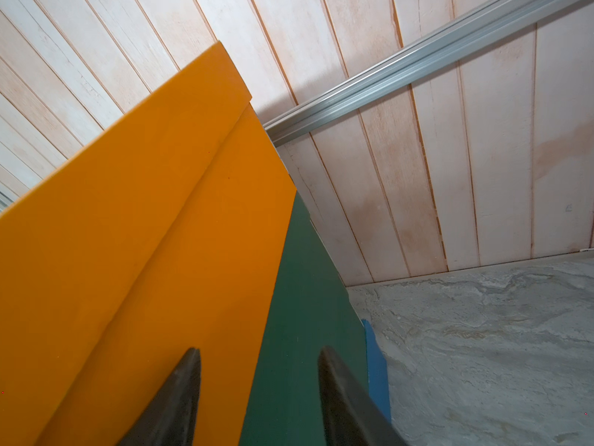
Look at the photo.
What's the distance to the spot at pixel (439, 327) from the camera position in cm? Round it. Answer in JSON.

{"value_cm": 46}

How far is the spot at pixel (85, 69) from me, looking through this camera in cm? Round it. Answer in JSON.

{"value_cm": 37}

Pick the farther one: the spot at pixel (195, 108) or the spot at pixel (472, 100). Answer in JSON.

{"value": "spot at pixel (472, 100)"}

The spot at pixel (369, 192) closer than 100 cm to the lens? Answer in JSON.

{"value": true}

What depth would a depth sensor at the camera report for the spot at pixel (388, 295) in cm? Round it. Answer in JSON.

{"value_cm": 53}

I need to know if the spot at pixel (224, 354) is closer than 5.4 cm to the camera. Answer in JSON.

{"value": false}

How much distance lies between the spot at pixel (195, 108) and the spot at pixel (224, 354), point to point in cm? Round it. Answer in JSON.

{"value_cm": 11}

